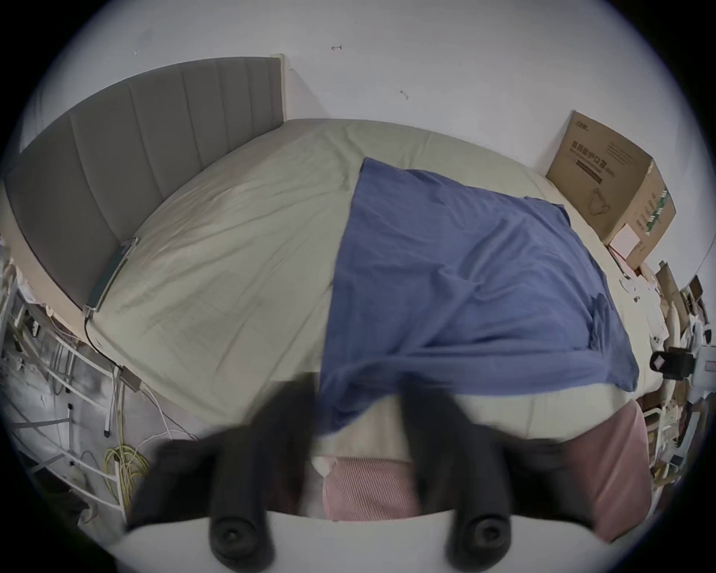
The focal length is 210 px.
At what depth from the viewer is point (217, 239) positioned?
0.26 metres

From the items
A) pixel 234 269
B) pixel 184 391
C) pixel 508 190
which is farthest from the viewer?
pixel 508 190

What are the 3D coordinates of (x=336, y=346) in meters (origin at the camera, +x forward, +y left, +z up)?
(0.184, 0.019, -0.053)

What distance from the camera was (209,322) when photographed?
7.32 inches

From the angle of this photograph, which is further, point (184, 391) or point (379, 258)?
point (379, 258)

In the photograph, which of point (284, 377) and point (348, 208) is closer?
point (284, 377)

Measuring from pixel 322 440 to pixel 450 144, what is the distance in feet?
3.17

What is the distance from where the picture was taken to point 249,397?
149 millimetres

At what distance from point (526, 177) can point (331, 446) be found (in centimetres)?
105.9

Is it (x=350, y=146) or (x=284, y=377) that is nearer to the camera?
(x=284, y=377)

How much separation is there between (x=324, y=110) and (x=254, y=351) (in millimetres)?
1132

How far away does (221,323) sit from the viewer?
0.614 feet

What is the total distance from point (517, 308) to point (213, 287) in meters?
0.37

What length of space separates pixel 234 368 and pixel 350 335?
113 millimetres

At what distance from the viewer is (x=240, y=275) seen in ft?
0.74

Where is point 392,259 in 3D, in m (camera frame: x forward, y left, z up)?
(0.252, -0.042, 0.033)

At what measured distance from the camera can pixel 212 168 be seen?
0.43 metres

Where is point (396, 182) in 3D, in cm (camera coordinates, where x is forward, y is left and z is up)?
(37.1, -7.3, 20.2)

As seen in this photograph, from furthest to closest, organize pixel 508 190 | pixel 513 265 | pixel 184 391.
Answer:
pixel 508 190 > pixel 513 265 > pixel 184 391

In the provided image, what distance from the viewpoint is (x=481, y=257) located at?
0.26 metres

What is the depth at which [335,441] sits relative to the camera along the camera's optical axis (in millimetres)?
141

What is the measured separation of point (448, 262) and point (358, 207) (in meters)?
0.16

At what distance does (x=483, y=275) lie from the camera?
246 mm
